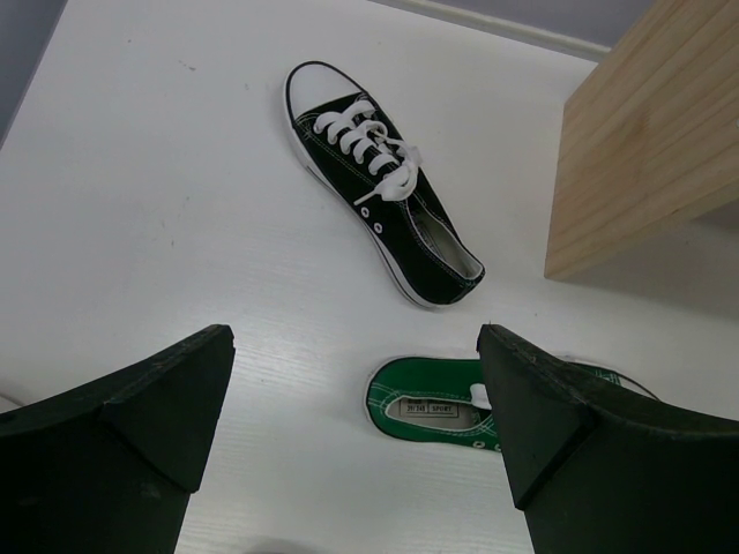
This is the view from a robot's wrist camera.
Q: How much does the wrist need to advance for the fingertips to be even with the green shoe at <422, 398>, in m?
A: 0.055 m
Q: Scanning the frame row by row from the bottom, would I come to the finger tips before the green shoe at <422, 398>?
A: no
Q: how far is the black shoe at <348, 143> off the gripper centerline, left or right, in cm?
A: 1.3 cm to the left
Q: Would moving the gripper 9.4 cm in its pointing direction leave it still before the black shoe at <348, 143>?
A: yes
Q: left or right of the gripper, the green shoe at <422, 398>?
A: right
